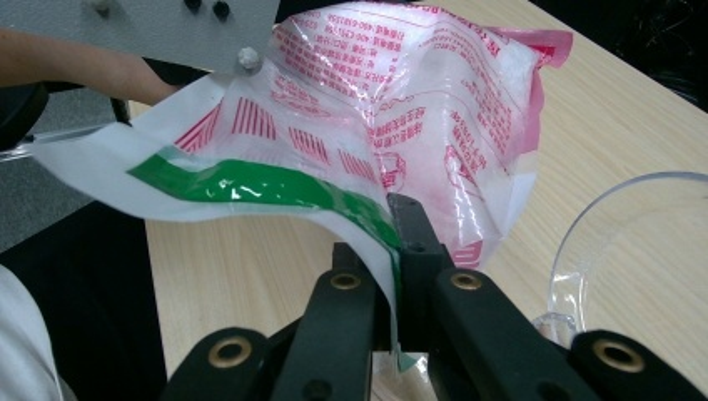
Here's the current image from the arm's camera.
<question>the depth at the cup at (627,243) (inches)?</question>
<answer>I'd say 11.8 in.</answer>
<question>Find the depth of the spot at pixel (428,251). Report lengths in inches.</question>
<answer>The spot at pixel (428,251) sits about 3.1 in away.</answer>
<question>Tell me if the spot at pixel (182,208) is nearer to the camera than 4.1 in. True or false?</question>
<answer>True</answer>
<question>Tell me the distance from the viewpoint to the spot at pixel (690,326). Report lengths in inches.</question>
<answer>Close to 10.2 in.</answer>
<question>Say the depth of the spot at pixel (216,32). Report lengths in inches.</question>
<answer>I'd estimate 3.8 in.</answer>
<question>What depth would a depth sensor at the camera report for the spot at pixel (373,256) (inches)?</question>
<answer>Estimated at 3.0 in.</answer>
